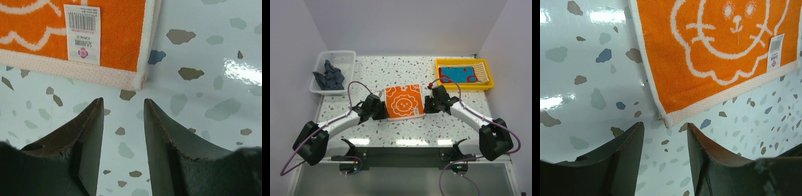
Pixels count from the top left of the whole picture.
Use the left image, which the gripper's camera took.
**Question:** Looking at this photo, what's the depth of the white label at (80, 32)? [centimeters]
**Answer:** 19.0

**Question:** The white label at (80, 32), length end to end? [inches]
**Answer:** 1.8

